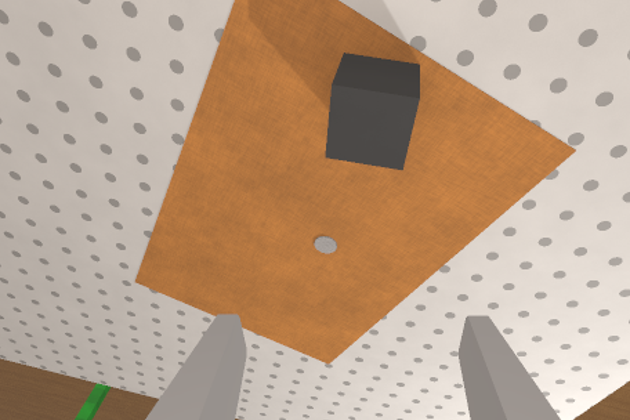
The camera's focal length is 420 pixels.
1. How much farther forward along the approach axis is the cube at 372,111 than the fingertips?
Around 16.1cm.
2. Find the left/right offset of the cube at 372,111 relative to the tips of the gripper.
Right 1.2cm.
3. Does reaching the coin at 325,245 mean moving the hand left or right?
Left.
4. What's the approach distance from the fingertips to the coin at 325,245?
Around 23.0cm.
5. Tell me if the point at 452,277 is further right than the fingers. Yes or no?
Yes.
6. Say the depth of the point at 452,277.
Around 40.6cm.
